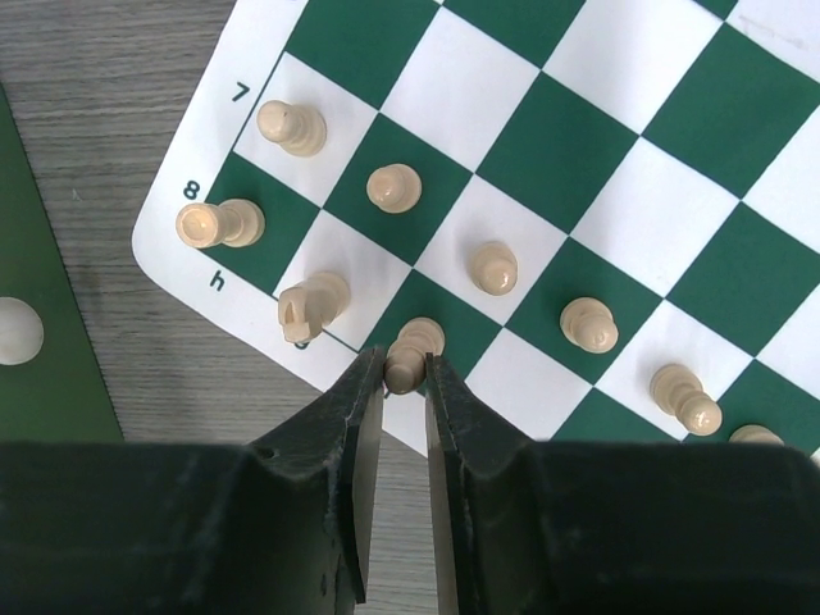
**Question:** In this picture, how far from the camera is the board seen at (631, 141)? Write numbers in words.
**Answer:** fifteen centimetres

